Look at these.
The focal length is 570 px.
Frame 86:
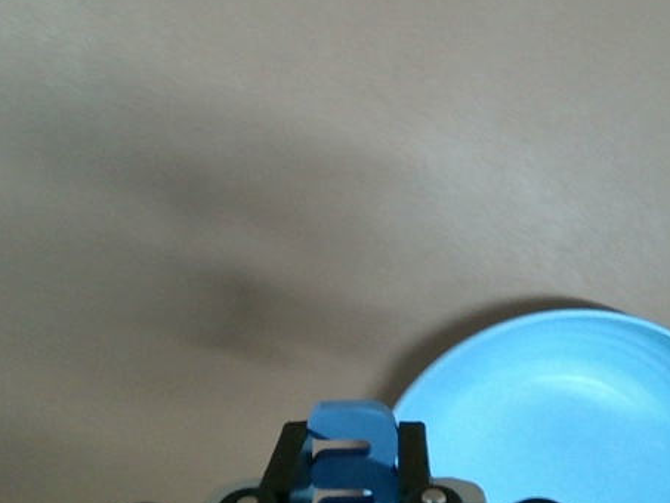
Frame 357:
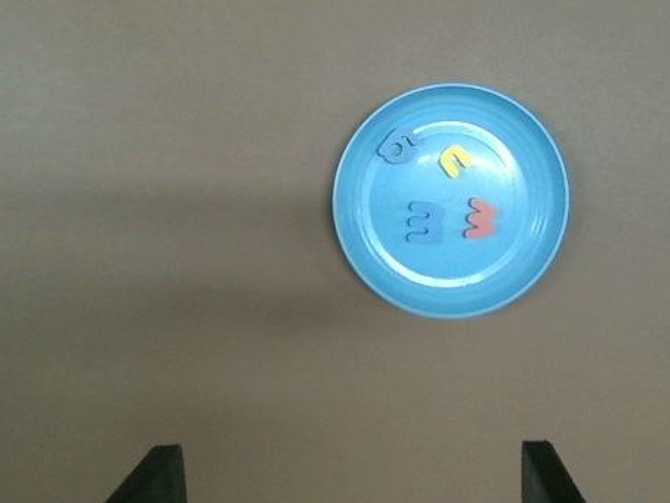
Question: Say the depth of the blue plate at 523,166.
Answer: roughly 47.6 cm

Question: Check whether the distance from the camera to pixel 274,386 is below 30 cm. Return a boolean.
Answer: false

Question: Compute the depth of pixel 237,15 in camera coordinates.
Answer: roughly 49.2 cm

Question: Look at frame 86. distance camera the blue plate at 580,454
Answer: roughly 27.9 cm

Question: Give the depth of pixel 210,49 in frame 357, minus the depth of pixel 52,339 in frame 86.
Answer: 20.3 cm

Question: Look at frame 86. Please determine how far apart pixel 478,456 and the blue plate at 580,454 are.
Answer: roughly 5.2 cm

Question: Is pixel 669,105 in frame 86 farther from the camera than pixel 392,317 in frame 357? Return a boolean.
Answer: false

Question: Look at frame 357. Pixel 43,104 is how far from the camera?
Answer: roughly 52.3 cm

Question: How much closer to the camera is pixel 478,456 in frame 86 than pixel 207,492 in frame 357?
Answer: 28.1 cm

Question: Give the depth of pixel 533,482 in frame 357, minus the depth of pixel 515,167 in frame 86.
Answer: -13.8 cm

